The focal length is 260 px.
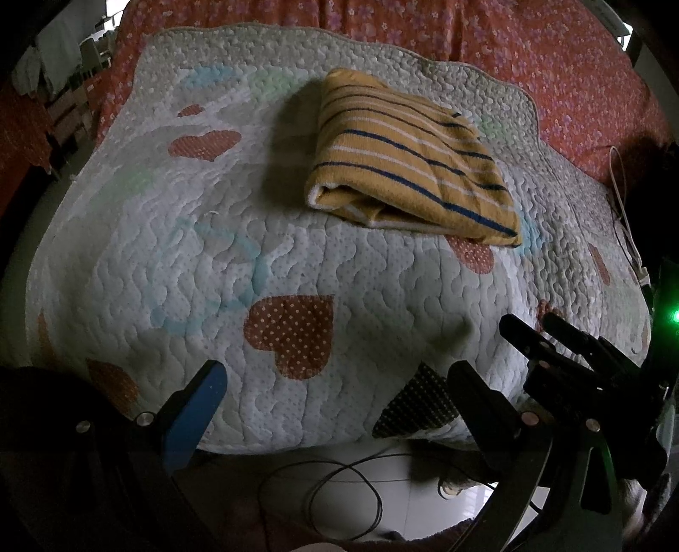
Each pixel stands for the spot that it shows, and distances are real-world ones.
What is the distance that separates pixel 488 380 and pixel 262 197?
250 mm

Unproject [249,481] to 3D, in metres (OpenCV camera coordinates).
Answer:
(-0.181, 0.409, 0.396)

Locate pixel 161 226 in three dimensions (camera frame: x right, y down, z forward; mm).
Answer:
(-147, -46, 178)

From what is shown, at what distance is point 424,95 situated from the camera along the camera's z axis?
37.2cm

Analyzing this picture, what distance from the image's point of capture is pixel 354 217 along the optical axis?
0.190 metres

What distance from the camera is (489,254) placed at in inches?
8.74

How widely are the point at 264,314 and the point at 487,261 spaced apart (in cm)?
20.1

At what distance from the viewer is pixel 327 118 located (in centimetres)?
20.7

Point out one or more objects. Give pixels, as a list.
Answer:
- white cord (621, 203)

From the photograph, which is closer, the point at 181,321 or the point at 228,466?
the point at 181,321

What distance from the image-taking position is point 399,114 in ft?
0.653

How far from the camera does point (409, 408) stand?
16.7 cm

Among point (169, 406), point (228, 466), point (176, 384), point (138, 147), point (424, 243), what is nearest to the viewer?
point (169, 406)

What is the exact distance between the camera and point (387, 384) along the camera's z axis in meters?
0.169

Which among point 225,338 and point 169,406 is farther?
point 225,338

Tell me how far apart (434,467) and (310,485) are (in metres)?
0.277

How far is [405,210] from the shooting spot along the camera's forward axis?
17.2 cm

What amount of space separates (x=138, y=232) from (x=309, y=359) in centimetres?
17.9
